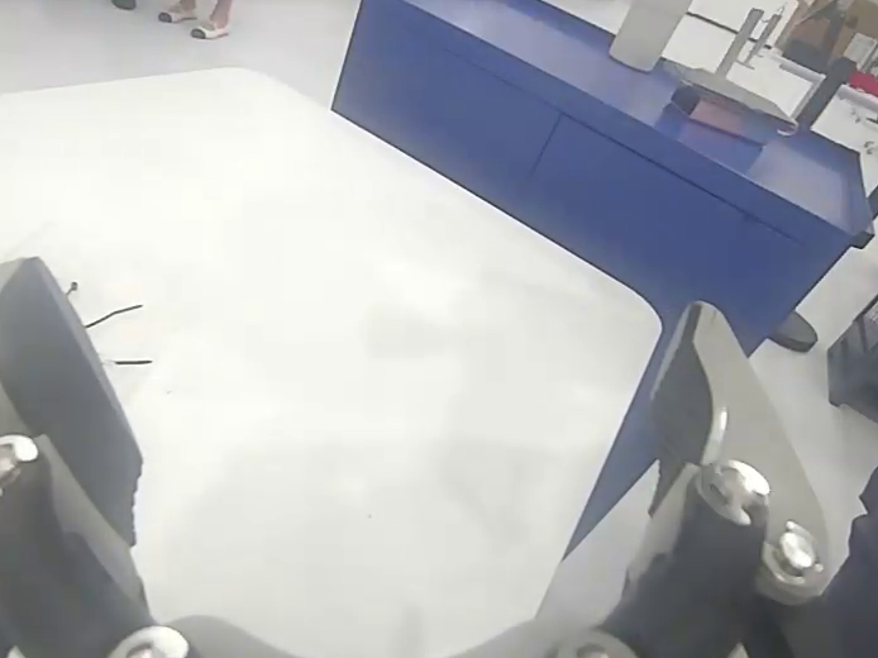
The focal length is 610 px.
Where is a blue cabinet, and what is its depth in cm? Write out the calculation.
Location: (582, 143)
Edge pixels: (351, 45), (823, 275)
Span in pixels = √((823 - 351)² + (275 - 45)²) = 525 px
Physical span ≈ 60.7 cm
Depth = focal length × physical span / span in pixels = 610 × 60.7 / 525 = 70.5 cm
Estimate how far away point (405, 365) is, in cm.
43.3
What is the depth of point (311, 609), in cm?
27.7
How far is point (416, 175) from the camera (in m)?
0.69
